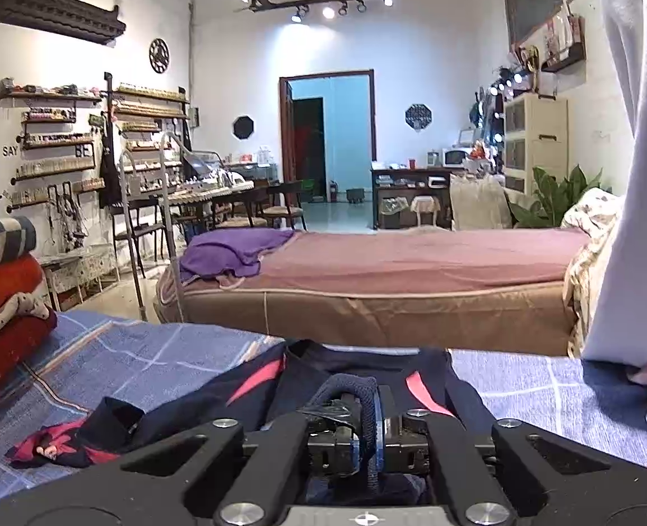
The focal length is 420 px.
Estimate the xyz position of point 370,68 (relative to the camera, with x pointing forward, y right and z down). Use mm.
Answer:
(4753, 526, -2415)

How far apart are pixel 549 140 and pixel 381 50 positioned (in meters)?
3.171

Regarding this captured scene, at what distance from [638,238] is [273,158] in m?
5.163

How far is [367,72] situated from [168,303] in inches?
177.51

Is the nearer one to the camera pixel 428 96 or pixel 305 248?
pixel 305 248

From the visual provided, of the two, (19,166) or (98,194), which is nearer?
(19,166)

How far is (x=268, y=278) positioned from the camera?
1.118 metres

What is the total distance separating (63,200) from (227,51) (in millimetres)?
3101

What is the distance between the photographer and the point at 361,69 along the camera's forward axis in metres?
4.791

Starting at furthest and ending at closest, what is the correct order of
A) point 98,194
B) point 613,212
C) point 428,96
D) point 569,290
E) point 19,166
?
point 428,96 > point 98,194 > point 19,166 > point 613,212 > point 569,290

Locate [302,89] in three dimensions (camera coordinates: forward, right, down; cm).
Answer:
(509.0, -30.6, -223.6)

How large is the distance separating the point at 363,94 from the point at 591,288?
4.625 metres

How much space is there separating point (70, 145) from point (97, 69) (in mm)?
894

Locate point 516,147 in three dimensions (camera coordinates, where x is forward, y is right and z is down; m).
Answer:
(2.462, 1.243, -0.779)

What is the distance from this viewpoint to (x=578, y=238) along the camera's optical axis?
1269 millimetres

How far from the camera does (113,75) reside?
3.678 m

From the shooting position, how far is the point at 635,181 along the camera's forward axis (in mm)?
273

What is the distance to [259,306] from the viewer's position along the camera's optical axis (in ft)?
3.491

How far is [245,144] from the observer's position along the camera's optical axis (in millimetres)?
5257

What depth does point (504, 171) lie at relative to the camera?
2.758 meters

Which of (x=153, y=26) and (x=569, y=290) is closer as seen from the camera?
(x=569, y=290)

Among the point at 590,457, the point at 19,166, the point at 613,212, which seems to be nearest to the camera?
the point at 590,457

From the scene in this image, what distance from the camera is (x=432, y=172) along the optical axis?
461.4 centimetres
